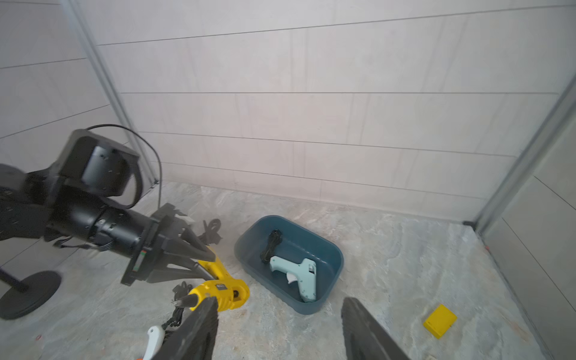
Would the teal storage box located at (301, 245) slide through a gap that the yellow block located at (441, 319) only barely fits through?
Answer: no
To separate the mint glue gun from the yellow block located at (441, 319) by inserting the gripper between them, on which side of the mint glue gun does it enter in the image, left or right?
Answer: right
If the mint glue gun is struck on the side facing toward the yellow block located at (441, 319), which way does it get knocked from the camera's view, left or right?
Answer: left
If the teal storage box located at (301, 245) were tagged 'small' and the yellow block located at (441, 319) tagged 'large', would the tags be wrong?
Answer: yes
